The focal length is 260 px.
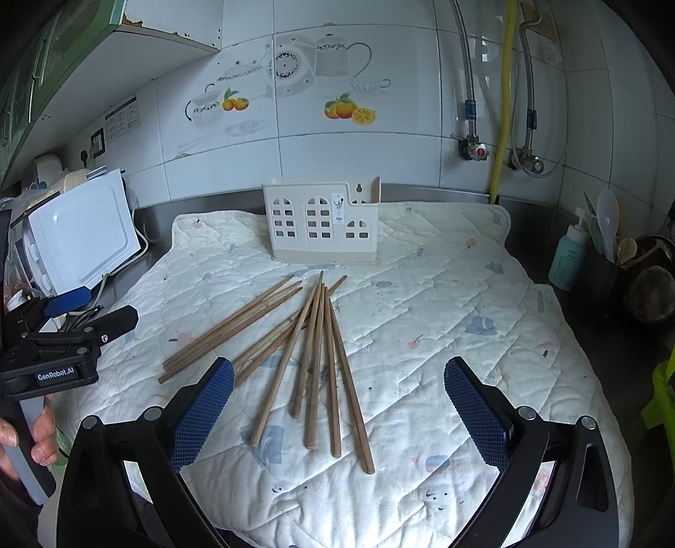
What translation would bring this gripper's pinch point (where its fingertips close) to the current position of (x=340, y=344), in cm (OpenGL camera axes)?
(0.3, -2.6, -15.1)

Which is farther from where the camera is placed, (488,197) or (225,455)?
(488,197)

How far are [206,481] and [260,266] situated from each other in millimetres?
362

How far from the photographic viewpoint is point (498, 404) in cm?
6.9

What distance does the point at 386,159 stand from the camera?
466 millimetres

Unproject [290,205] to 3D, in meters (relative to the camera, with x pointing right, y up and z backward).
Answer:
(-0.074, 0.133, -0.402)

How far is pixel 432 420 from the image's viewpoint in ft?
0.651

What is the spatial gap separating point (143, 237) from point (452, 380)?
0.805m

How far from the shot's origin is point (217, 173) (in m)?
0.516

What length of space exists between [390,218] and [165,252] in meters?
0.573

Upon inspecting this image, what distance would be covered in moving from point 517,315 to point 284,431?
0.325m

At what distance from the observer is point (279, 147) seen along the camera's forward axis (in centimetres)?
47.6

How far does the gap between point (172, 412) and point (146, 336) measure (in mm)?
319

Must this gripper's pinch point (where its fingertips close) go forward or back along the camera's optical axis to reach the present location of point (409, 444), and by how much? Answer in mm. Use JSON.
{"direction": "forward", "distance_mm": 53}

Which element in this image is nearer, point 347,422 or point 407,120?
point 347,422

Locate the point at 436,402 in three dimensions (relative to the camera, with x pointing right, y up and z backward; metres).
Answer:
(0.093, -0.108, -0.214)

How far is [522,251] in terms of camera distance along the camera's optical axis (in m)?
0.486

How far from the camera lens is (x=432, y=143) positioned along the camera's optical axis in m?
0.434

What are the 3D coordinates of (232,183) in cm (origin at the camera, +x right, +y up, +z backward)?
(-23.9, 23.9, -52.9)

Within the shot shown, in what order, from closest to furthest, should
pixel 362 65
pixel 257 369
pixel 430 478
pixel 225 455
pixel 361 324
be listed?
pixel 430 478 < pixel 225 455 < pixel 257 369 < pixel 361 324 < pixel 362 65

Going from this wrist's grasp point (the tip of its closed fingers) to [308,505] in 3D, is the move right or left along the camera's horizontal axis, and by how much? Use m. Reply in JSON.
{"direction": "left", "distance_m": 0.022}

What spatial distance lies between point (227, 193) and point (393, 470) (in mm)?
582

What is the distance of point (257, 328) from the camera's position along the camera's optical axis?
315 millimetres

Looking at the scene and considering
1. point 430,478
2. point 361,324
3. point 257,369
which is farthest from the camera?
point 361,324

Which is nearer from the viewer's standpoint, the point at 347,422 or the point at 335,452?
the point at 335,452

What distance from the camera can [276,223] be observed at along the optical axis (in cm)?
42.8

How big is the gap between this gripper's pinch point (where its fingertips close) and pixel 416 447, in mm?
126
